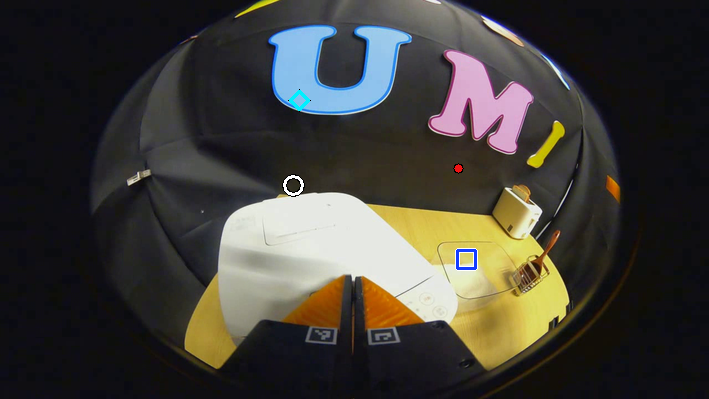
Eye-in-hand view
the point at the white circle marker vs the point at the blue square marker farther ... the point at the white circle marker
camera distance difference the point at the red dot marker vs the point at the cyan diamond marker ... 0.15 metres
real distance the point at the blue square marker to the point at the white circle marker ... 0.59 metres
